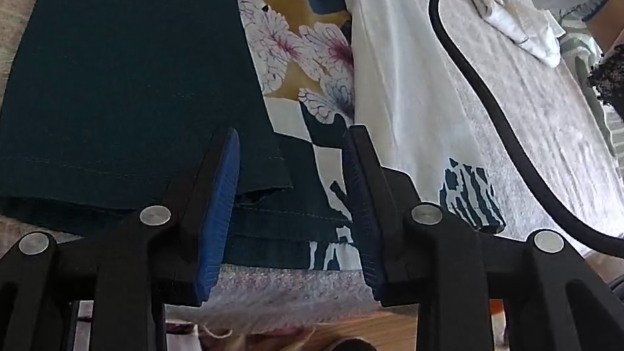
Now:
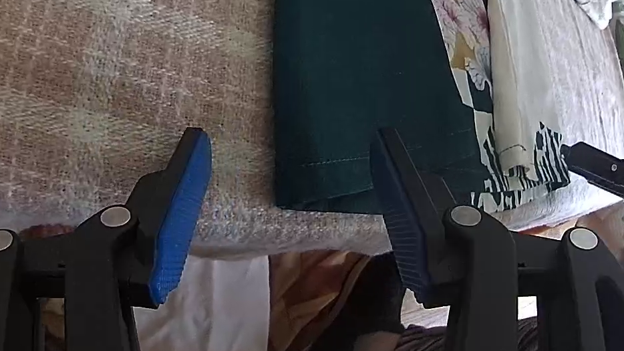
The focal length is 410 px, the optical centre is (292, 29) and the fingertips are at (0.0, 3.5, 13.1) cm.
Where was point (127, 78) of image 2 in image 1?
out of view
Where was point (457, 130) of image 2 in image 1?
[260, 157]
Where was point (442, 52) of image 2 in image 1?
[251, 77]
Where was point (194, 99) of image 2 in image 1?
out of view
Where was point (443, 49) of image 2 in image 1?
[253, 74]
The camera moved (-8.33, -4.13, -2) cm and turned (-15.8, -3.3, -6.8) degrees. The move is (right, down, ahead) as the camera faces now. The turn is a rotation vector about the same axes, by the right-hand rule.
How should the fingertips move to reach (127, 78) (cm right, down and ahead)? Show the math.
Match in image 1: out of view, so can't triangulate
Depth ≈ 11.4 cm
Right of the camera ≈ -4.9 cm
Down from the camera ≈ 1.5 cm
Offset = (right, down, depth) − fingertips = (-4.9, 1.5, 11.4) − (0.0, 3.5, 13.1) = (-4.9, -2.0, -1.7) cm
Between the fingers? no
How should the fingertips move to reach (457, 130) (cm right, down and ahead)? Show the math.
Match in image 1: (260, 157)
Lens distortion: too large to triangulate
Depth ≈ 18.2 cm
Right of the camera ≈ 8.0 cm
Down from the camera ≈ 4.9 cm
Offset = (right, down, depth) − fingertips = (8.0, 4.9, 18.2) − (0.0, 3.5, 13.1) = (8.0, 1.4, 5.1) cm
Between the fingers? no
